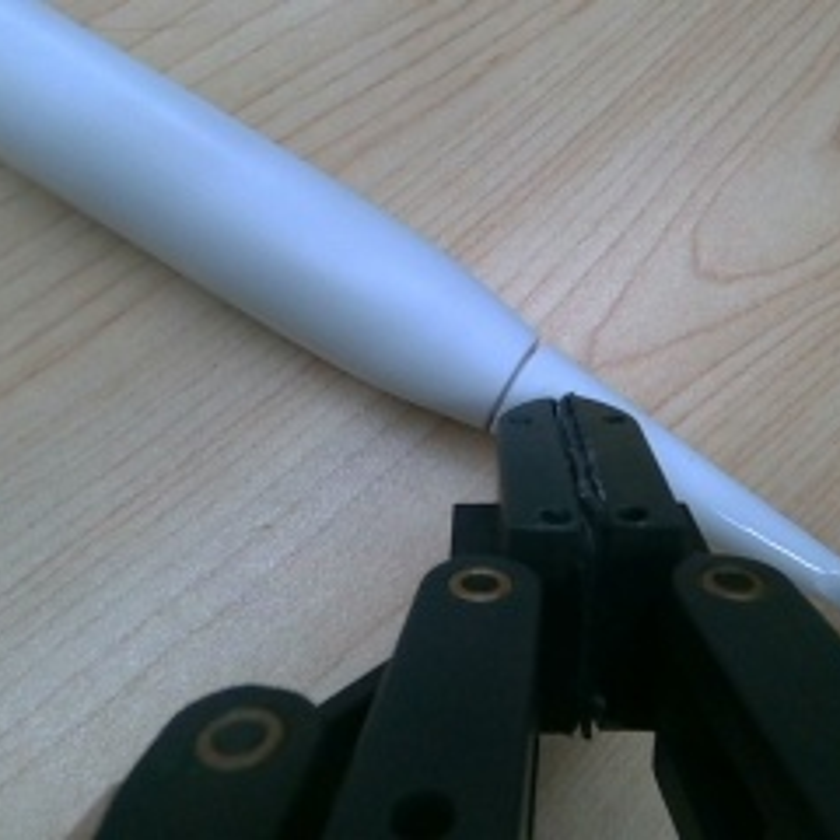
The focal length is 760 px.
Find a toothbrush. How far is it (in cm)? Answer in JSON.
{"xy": [162, 166], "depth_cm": 11.2}
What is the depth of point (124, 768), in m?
0.104
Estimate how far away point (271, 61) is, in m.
0.141
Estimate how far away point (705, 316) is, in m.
0.133
